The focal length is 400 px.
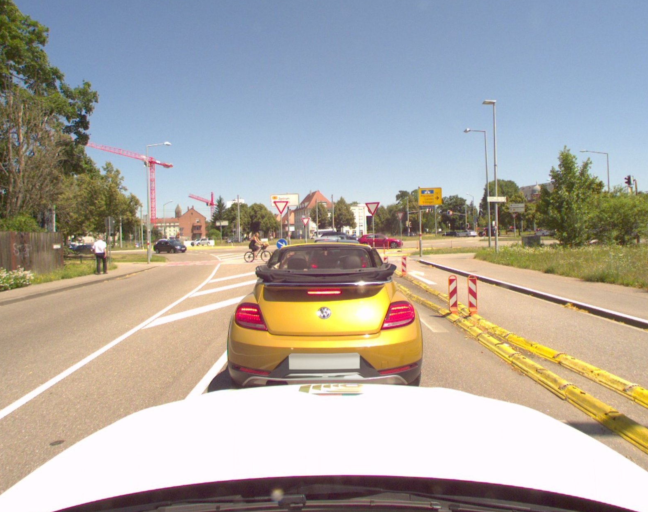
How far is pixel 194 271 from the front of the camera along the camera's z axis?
20.2 metres

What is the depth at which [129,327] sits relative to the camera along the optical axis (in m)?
7.20

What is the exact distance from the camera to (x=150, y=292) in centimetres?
1252

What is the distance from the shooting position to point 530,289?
10002 mm

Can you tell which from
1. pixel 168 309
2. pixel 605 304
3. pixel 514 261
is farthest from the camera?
pixel 514 261

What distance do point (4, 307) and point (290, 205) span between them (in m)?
16.8

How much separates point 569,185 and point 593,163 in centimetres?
165

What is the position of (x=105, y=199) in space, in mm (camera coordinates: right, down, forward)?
(-19454, -5007, 35429)

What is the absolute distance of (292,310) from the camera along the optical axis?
3454mm

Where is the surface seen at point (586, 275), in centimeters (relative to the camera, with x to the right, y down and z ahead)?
(718, 52, 1091)

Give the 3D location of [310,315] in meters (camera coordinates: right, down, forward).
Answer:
(-0.11, 0.48, 3.40)

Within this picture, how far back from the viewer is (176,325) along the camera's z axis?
714 centimetres

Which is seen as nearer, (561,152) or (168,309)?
(168,309)

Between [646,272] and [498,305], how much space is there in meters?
3.70

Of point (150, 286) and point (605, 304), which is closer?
point (605, 304)

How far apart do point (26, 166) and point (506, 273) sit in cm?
2116

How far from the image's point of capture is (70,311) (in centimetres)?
938

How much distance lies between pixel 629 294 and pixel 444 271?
26.8ft

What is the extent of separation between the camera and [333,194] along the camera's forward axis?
76.0 m

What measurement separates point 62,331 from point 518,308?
342 inches

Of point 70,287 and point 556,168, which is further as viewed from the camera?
point 556,168

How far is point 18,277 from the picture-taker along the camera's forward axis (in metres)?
14.2

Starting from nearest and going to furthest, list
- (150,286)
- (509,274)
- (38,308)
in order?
(38,308) < (509,274) < (150,286)
